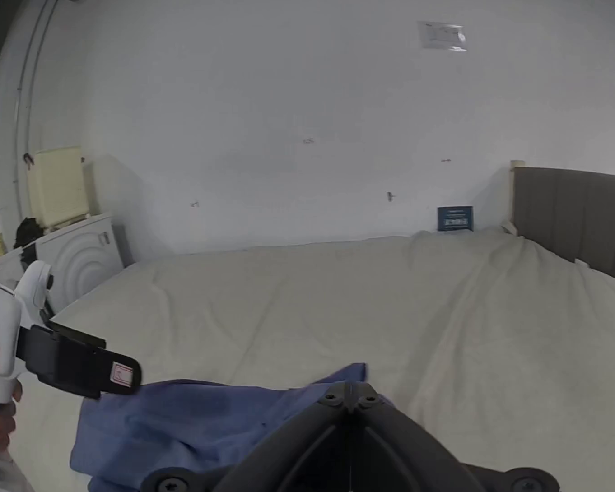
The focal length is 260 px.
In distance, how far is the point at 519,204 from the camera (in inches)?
32.33

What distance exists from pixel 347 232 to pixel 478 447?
1.03 meters

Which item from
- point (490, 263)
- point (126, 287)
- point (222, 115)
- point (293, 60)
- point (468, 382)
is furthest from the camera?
point (222, 115)

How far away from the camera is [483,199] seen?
99.3cm

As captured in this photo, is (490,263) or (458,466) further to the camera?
(490,263)

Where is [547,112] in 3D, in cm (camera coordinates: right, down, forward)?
(114.3, -72.9, 78.1)

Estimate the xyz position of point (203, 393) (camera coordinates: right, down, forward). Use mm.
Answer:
(-159, 207, 315)

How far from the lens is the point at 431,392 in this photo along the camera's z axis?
0.916ft

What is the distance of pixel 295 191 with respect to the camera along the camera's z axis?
1169mm

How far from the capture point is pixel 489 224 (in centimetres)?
101.1

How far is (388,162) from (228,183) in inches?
29.98

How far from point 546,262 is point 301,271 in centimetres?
75.2

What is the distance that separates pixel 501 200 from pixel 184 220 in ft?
5.36

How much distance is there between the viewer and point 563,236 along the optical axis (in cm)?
53.9

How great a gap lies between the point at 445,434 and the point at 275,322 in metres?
0.39

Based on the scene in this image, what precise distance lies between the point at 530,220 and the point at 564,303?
0.57 meters

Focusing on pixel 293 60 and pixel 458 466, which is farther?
pixel 293 60

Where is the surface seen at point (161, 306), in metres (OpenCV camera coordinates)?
(-0.443, 0.167, 0.685)

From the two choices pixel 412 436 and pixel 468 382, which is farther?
pixel 468 382

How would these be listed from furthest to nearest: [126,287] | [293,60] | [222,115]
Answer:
[222,115]
[293,60]
[126,287]

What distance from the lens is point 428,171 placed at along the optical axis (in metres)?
1.02

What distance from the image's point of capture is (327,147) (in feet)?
3.57

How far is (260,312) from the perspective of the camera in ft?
1.89
